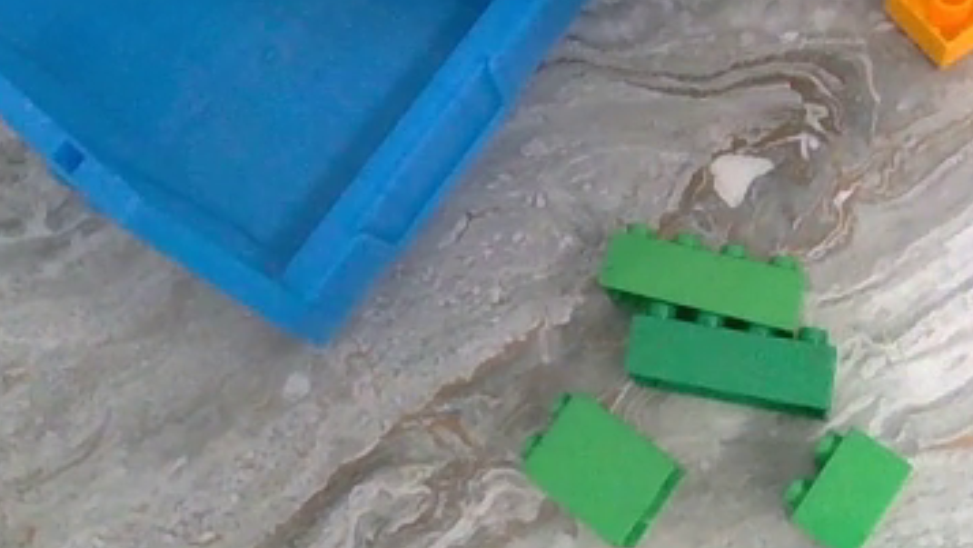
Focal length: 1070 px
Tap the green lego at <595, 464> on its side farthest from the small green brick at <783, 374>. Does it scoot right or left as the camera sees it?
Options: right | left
right
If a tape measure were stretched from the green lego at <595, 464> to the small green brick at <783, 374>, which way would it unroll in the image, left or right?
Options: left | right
right
